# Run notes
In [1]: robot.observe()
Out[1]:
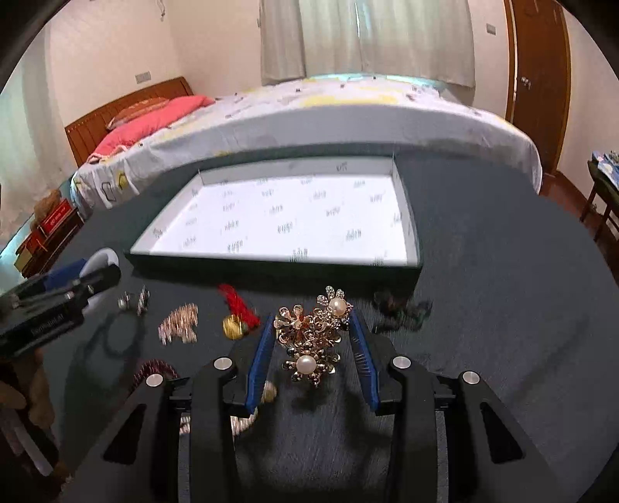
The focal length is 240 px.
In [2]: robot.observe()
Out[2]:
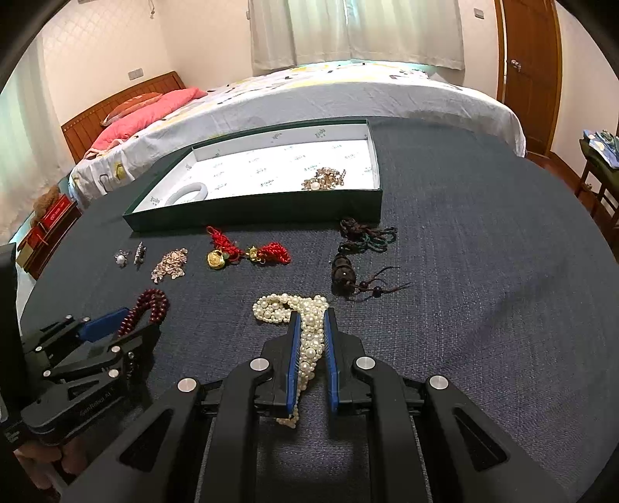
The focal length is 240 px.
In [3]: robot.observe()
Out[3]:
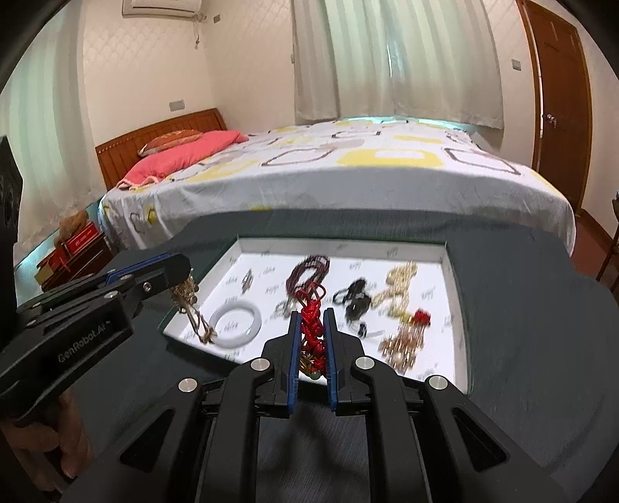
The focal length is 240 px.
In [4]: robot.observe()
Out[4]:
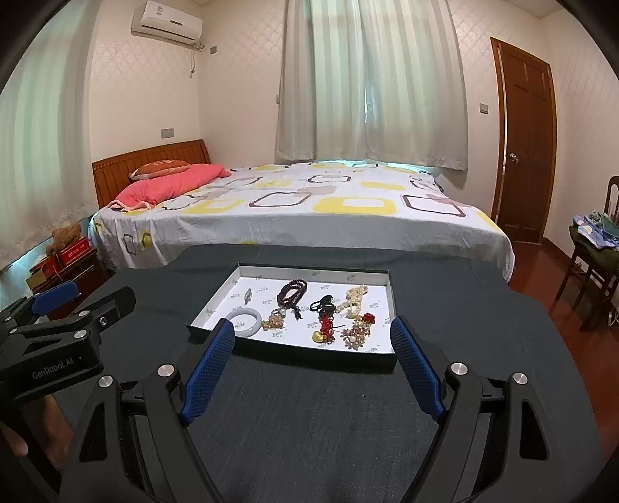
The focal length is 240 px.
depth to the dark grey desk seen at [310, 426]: 227 millimeters
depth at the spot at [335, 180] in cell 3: 513 millimeters
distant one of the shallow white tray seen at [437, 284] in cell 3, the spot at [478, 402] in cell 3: the shallow white tray seen at [437, 284] in cell 3
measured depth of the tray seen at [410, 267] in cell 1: 161 millimeters
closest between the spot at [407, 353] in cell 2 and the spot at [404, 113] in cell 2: the spot at [407, 353] in cell 2
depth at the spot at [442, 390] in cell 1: 66 millimeters
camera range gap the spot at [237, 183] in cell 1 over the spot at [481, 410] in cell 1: 315 millimeters
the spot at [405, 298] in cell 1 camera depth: 180 millimeters
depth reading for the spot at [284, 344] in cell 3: 92 millimeters
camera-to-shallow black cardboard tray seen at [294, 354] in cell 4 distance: 307 millimeters
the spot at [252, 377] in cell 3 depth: 71 millimeters
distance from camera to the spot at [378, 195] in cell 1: 286 millimeters
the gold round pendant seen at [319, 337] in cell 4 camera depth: 356 millimeters
